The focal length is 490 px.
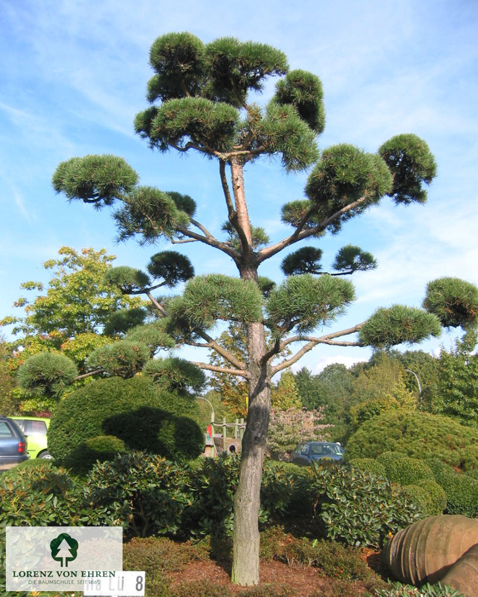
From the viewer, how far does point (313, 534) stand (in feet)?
19.0

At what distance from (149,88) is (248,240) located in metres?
2.37

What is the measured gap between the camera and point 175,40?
532 centimetres

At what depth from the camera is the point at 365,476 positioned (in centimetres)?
610

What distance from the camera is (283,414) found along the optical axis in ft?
69.1

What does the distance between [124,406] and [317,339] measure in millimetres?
5226

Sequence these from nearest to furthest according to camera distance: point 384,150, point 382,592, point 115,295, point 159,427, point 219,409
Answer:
point 382,592 → point 384,150 → point 159,427 → point 115,295 → point 219,409

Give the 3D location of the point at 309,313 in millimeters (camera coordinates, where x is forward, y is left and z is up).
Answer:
(3646, -527, -115)

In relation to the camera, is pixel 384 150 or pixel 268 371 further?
pixel 384 150

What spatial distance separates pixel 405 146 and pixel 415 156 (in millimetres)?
159

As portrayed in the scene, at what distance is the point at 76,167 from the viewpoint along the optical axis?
186 inches

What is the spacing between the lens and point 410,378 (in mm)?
42000

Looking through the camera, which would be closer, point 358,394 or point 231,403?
point 231,403

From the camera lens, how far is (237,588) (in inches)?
165

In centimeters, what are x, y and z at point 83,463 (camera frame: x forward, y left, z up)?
(805, 256, -272)

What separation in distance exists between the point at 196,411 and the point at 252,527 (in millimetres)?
5148

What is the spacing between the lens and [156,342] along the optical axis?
5.06 metres

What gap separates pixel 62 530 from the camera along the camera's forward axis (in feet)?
14.0

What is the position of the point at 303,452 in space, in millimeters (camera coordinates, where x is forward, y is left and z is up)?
(14672, -1927, -4615)

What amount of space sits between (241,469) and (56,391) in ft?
7.02

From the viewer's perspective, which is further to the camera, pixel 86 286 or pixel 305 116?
pixel 86 286

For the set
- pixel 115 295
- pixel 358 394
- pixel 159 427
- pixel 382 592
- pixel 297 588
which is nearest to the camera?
pixel 382 592

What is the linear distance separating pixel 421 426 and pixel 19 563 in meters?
6.65
